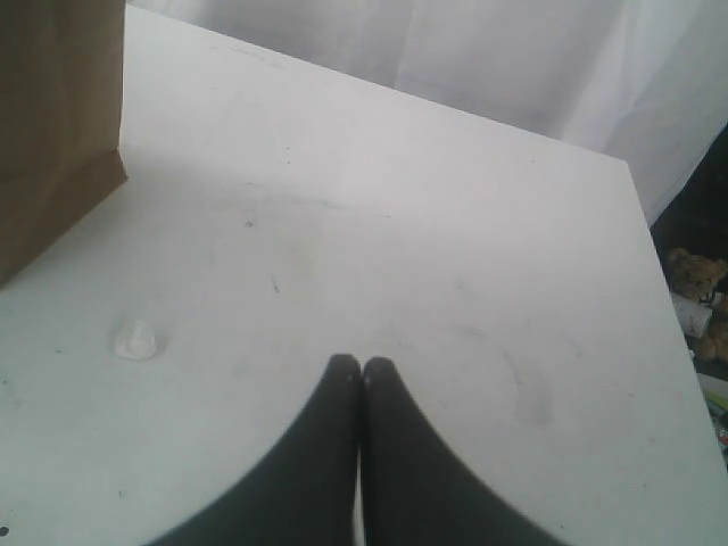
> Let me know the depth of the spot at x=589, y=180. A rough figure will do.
63 cm.
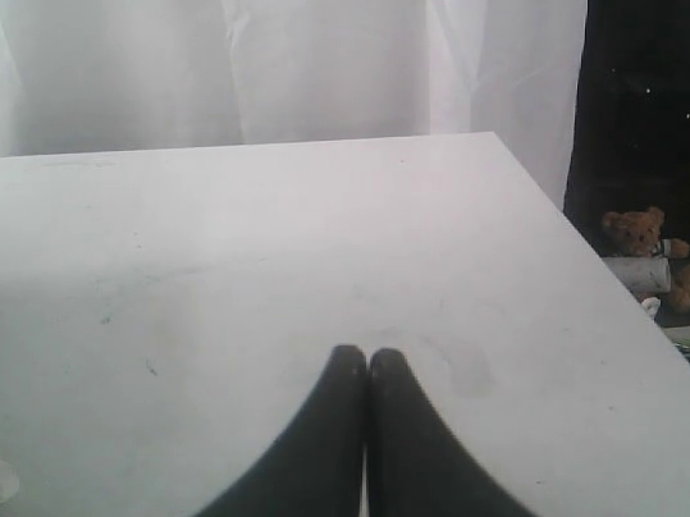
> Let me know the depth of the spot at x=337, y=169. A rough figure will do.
66 cm.
